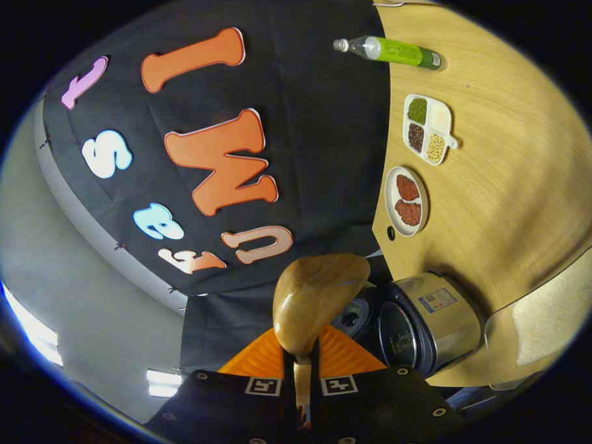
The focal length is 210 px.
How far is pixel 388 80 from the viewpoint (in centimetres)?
42.8

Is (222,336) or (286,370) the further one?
(222,336)

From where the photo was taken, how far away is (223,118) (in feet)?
1.629

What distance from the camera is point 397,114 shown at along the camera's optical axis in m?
0.464

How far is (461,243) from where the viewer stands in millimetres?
349

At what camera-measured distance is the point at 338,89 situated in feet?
1.512

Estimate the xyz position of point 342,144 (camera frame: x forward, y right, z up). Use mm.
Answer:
(606, 145, 278)

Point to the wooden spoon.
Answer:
[318,293]

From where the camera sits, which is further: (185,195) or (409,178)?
(185,195)

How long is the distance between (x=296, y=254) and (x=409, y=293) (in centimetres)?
71.9

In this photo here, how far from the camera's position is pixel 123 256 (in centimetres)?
107.9

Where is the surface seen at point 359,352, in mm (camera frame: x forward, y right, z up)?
(87, 34, -79)

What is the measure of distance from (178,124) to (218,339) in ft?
4.265

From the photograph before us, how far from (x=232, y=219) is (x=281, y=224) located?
0.197 metres

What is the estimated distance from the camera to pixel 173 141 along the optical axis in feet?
1.693

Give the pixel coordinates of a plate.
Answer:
(405, 200)

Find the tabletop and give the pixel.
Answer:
(504, 183)

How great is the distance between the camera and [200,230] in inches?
31.85

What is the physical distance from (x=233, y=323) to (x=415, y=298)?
117.9 cm

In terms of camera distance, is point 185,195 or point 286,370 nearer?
point 286,370
